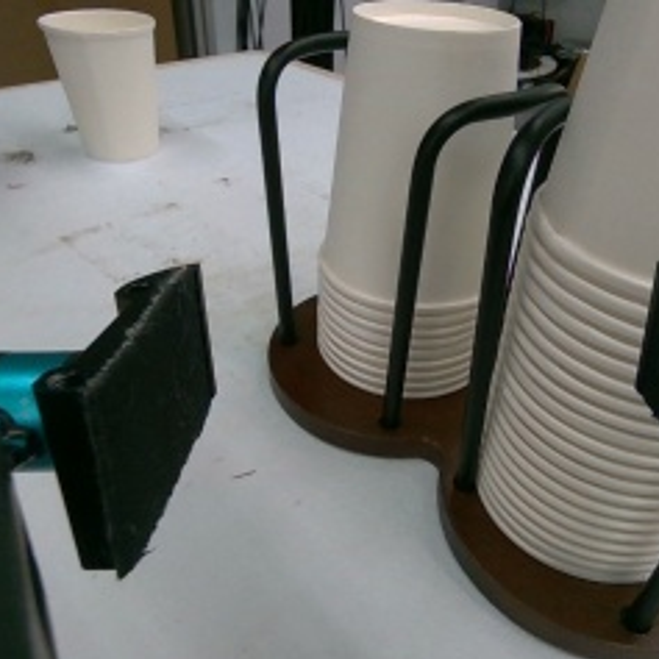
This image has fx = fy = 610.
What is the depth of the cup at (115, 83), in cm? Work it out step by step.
True span ~ 5.9 cm
Opposite edges: (64, 86), (153, 82)
Span in pixels = sqrt((153 - 64)**2 + (86 - 82)**2) = 89 px
Depth = focal length * true span / span in pixels = 610 * 5.9 / 89 = 40.4 cm
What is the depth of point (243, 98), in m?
0.583
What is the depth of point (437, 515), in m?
0.209
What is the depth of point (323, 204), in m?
0.403
